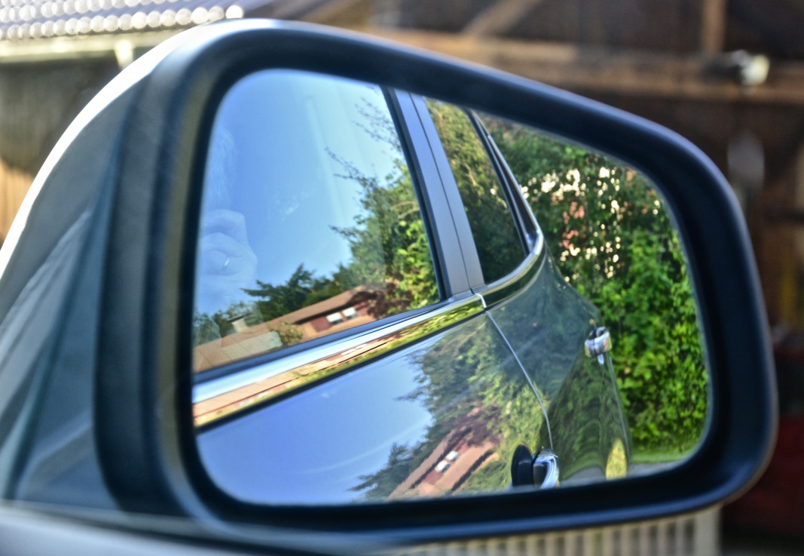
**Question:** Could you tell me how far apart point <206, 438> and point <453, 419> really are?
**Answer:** Roughly 3.7 inches

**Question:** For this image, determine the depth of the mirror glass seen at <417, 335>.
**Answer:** Roughly 17.2 inches

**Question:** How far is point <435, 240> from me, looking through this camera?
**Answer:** Roughly 18.3 inches

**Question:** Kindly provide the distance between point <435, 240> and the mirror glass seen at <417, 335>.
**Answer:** Roughly 1.7 inches

